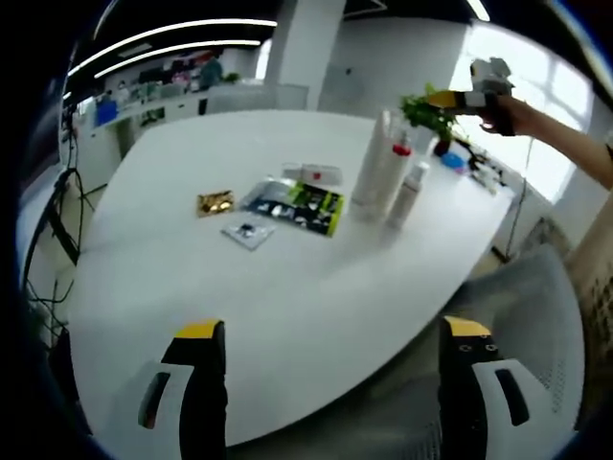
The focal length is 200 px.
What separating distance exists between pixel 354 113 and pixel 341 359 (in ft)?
10.67

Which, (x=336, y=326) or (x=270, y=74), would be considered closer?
(x=336, y=326)

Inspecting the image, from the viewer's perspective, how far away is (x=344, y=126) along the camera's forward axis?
87.1 cm

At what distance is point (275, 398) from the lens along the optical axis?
0.421 feet

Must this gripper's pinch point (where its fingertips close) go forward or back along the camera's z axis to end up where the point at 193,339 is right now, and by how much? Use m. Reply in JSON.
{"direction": "back", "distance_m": 0.052}

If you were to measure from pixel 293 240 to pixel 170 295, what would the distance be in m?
0.17

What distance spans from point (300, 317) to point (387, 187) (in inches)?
9.63

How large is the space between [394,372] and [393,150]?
0.30m

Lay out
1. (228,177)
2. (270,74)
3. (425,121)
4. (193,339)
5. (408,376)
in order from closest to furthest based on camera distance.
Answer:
1. (193,339)
2. (408,376)
3. (228,177)
4. (425,121)
5. (270,74)

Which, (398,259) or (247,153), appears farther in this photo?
(247,153)

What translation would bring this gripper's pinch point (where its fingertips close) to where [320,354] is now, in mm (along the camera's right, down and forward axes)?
(-3, 61, 44)

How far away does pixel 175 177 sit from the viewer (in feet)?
1.08

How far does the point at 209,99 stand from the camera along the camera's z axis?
84.0 cm

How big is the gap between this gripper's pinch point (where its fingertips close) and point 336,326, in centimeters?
8.3

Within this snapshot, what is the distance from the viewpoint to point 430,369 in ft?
0.55

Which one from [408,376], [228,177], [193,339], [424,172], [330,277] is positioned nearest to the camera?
[193,339]

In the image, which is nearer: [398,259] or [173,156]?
[398,259]

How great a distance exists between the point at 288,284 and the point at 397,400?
0.17 metres

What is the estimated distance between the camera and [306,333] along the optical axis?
18.3 centimetres

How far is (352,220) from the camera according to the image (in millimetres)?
331

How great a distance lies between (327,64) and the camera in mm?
2070

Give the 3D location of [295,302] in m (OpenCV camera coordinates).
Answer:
(-0.032, 0.070, 0.206)

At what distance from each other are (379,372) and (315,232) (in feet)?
0.66

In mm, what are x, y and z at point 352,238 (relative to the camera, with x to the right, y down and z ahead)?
(40, 4, 299)

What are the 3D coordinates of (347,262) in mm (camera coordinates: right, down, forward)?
(28, 34, 262)

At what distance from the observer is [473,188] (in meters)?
0.70

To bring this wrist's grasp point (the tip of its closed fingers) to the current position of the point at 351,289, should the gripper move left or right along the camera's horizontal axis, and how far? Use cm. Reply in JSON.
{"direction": "right", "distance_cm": 3.2}
